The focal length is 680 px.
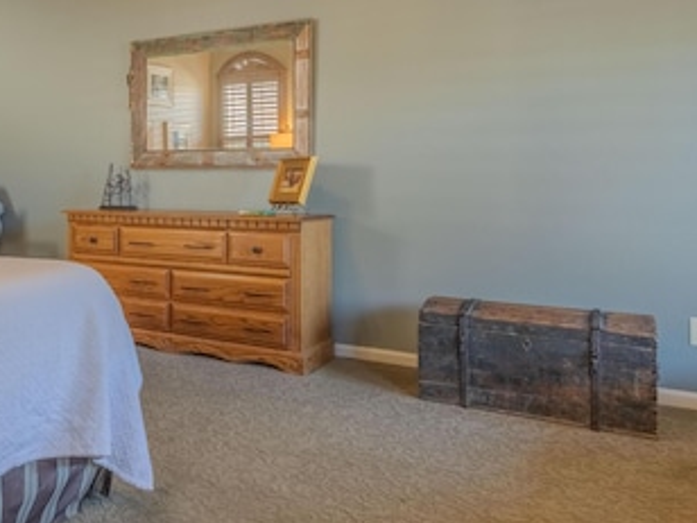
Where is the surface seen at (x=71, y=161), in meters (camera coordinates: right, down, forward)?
(-1.90, -0.67, 4.31)

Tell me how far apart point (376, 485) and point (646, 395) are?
125 centimetres

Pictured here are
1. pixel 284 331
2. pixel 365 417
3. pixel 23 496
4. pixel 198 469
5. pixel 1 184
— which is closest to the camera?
pixel 23 496

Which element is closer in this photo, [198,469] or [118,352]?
[118,352]

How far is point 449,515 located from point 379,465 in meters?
0.37

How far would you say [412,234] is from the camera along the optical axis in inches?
150

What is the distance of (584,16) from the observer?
11.4 ft

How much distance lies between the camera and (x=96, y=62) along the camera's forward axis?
13.7ft

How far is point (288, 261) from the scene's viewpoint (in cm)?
349

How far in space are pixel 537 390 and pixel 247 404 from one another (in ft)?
3.96

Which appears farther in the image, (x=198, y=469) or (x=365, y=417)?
(x=365, y=417)

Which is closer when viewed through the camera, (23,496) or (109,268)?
(23,496)

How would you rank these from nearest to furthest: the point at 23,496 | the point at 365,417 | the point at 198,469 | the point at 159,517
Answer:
the point at 23,496, the point at 159,517, the point at 198,469, the point at 365,417

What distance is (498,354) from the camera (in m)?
3.15

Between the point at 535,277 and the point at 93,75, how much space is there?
2945mm

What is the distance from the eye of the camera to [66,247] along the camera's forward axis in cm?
422

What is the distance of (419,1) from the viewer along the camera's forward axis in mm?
3660

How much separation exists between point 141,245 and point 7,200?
150 cm

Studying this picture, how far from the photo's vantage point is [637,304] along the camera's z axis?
3.57 meters

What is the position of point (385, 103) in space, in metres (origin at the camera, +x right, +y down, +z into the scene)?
(0.18, -0.87, 3.76)

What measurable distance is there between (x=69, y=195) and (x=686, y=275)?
353 centimetres

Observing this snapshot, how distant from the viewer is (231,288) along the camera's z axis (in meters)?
3.58

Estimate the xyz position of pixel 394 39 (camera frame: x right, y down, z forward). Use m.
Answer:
(0.23, -1.21, 3.71)
